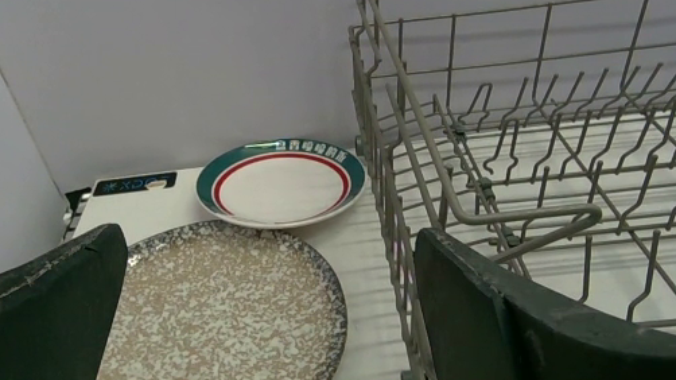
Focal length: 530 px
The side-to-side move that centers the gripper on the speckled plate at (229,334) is 5 cm to the left.
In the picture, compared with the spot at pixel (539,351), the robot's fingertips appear higher.
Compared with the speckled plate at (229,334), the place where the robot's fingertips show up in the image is higher.
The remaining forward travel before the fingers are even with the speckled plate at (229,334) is 11 cm.
